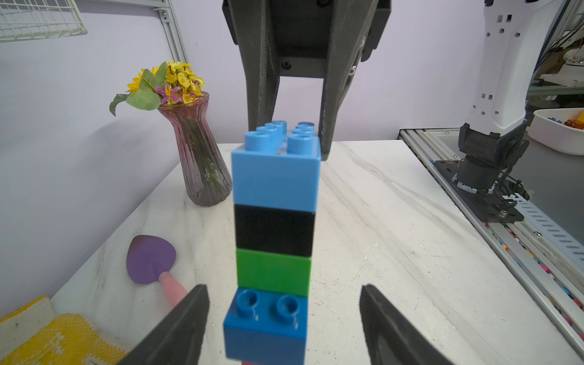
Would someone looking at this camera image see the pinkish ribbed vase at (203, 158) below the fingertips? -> No
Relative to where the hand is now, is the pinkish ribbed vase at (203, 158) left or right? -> Left
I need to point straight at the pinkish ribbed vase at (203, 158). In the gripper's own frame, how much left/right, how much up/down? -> Left: 0.178 metres, down: 0.070 metres
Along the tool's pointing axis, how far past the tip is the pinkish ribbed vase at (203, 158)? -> 0.339 metres
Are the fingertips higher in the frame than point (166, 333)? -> Yes
